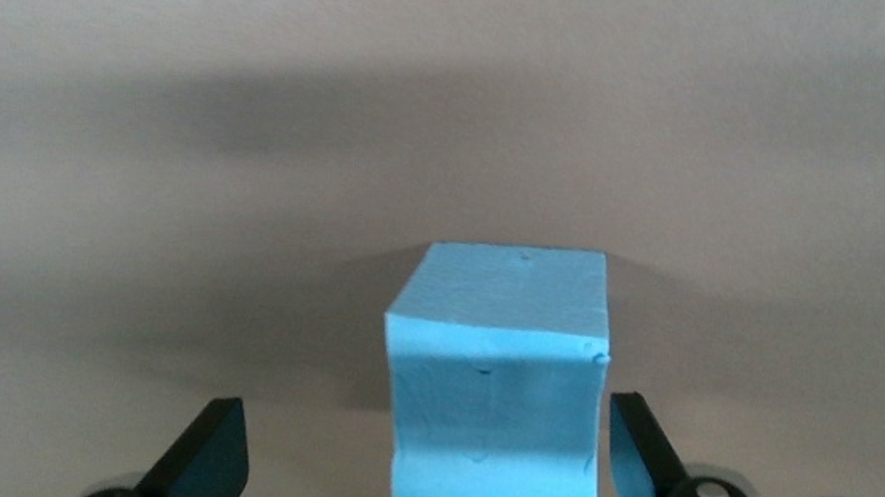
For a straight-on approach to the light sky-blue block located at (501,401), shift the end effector 1.9 centimetres to the right and 0.5 centimetres up.
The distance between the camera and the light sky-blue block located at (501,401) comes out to 15.9 centimetres.
